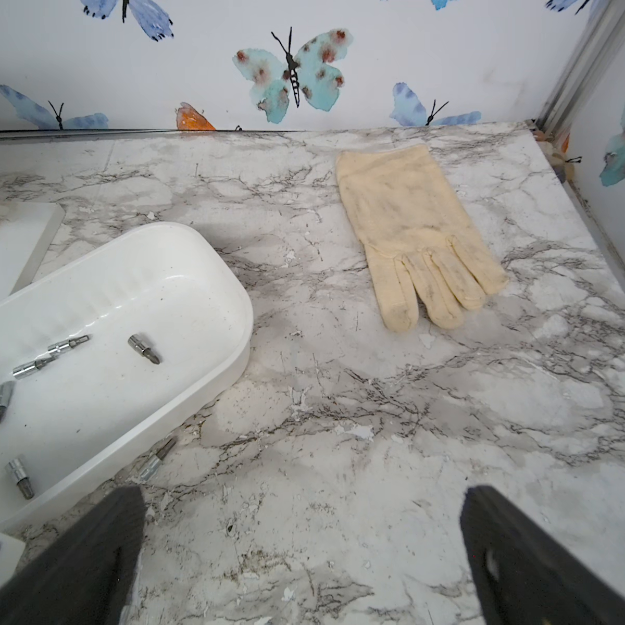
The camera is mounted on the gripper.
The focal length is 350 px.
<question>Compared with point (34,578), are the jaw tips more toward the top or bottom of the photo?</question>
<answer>top</answer>
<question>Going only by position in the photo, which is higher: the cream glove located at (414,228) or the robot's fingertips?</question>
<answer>the cream glove located at (414,228)</answer>
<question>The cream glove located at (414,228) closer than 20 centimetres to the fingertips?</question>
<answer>no</answer>
